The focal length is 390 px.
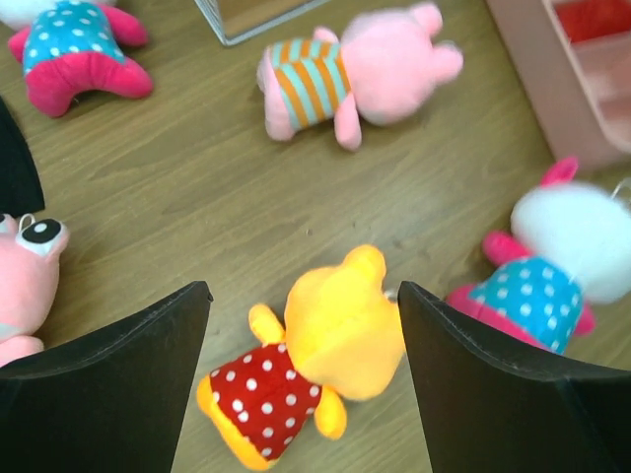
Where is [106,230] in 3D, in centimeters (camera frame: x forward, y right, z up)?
(39.2, -21.6, 1.1)

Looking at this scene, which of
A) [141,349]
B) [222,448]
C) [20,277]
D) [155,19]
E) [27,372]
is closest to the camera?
[27,372]

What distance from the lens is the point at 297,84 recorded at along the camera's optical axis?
0.358 m

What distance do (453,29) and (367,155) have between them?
7.90 inches

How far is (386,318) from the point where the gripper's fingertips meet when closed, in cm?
17.5

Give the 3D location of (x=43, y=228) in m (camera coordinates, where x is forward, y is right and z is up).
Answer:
(0.330, -0.237, 0.011)

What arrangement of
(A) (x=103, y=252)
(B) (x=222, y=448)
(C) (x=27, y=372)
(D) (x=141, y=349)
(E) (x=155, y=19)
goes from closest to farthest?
(C) (x=27, y=372) < (D) (x=141, y=349) < (B) (x=222, y=448) < (A) (x=103, y=252) < (E) (x=155, y=19)

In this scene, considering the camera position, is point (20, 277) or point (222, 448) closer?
point (20, 277)

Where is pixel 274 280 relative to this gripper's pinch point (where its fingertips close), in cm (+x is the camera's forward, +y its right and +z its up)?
(23.7, -3.7, -2.0)

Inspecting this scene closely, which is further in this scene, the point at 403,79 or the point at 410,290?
the point at 403,79

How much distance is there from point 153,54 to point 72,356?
0.454m

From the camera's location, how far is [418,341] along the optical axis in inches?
4.73

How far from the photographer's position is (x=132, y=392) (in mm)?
89

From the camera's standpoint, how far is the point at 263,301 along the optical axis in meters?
0.382

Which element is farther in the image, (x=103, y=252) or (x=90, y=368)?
(x=103, y=252)

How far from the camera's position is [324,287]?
31.4 centimetres

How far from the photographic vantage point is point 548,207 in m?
0.344

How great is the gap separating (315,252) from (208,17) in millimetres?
305

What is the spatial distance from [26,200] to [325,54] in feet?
1.100

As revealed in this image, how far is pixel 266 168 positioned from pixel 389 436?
292mm

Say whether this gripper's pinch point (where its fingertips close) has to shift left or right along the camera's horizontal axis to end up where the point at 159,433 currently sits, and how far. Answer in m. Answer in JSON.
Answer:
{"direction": "left", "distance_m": 0.037}

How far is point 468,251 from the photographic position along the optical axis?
0.401m

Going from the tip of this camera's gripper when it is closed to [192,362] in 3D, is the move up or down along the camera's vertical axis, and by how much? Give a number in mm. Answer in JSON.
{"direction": "down", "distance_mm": 23}

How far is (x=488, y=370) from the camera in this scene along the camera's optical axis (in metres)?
0.071

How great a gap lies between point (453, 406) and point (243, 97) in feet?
1.353

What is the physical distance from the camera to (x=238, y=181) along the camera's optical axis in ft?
1.340

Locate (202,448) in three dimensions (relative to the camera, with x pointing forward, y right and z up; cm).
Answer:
(35.0, -10.6, -19.0)
